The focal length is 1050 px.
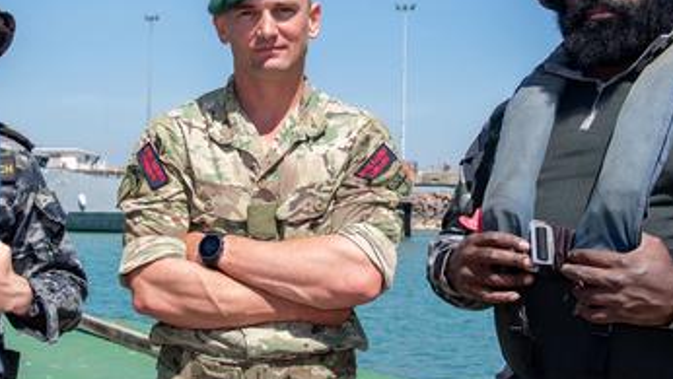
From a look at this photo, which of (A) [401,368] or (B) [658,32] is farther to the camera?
(A) [401,368]

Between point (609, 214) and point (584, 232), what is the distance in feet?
0.28

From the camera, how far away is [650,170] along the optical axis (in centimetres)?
264

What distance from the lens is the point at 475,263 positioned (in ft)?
9.25

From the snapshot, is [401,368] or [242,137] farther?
[401,368]

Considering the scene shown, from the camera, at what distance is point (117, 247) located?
6229cm

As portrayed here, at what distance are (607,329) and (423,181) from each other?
75.1m

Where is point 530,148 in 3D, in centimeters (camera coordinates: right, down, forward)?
(53, -11, 293)

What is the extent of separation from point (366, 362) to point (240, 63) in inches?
691

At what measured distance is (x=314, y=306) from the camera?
297 cm

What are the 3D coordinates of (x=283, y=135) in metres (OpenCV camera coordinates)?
(-0.16, -0.17, 3.22)

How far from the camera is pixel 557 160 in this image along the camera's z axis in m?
2.94

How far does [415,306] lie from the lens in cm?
3220

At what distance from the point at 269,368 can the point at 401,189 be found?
0.68 meters

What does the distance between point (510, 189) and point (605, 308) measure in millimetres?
444

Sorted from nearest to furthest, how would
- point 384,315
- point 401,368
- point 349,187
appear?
1. point 349,187
2. point 401,368
3. point 384,315

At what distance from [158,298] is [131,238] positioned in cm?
24

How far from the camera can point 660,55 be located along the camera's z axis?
2878 millimetres

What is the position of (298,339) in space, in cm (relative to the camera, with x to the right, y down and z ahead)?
(-11, 43, 301)

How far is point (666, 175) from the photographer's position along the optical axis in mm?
2744

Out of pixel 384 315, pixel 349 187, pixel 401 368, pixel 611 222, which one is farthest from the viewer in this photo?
pixel 384 315

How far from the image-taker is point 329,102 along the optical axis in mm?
3323

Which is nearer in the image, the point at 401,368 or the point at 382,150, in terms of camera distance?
the point at 382,150
